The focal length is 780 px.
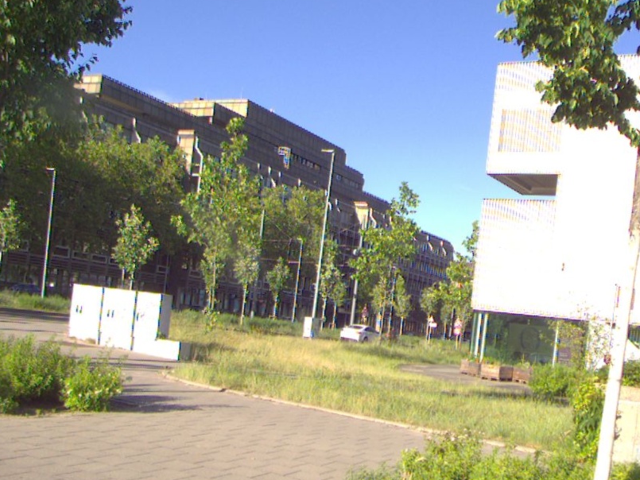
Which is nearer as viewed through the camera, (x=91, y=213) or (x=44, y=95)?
(x=44, y=95)

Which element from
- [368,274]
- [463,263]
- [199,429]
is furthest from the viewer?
[463,263]

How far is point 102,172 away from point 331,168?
43.1 metres

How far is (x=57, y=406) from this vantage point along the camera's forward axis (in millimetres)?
9049

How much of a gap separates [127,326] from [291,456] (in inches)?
517

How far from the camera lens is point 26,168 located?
70.7m

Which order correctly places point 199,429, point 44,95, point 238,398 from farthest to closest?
point 238,398 > point 44,95 > point 199,429

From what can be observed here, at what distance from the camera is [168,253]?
80564 millimetres

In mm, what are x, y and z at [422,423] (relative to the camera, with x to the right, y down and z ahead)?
(1356, 2324, 10096)

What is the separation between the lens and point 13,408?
26.6 ft

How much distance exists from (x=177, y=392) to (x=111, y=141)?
65.6 m

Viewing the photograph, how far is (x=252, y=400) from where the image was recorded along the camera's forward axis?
11.4 m

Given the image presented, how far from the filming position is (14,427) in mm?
7517

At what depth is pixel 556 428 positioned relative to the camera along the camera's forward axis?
402 inches

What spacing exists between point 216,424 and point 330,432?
4.27ft

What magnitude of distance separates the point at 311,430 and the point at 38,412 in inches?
116

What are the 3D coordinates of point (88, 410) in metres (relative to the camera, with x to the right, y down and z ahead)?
(-2.51, 1.81, 8.72)

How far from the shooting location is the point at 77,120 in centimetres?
996

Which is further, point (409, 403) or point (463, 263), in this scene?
point (463, 263)

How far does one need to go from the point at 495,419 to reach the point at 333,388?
259cm

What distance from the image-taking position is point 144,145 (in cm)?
8327

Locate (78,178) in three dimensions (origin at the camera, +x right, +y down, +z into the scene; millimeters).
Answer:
(-22182, -5182, 76943)
